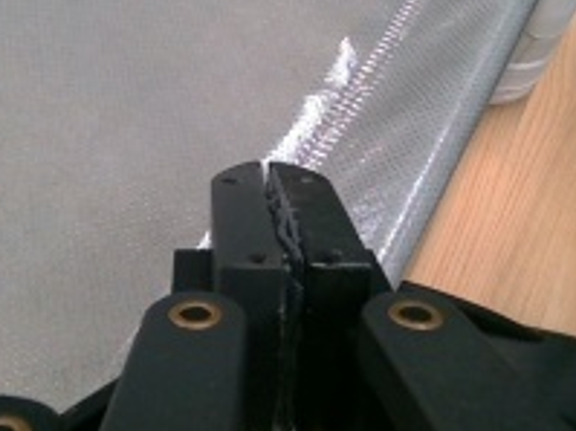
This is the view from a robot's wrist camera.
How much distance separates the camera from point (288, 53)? 143 millimeters
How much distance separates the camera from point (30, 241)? 108 millimeters
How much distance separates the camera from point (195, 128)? 128 millimeters
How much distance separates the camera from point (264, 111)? 134 millimeters
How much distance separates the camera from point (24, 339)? 100 millimeters
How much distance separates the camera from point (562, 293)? 364 millimeters
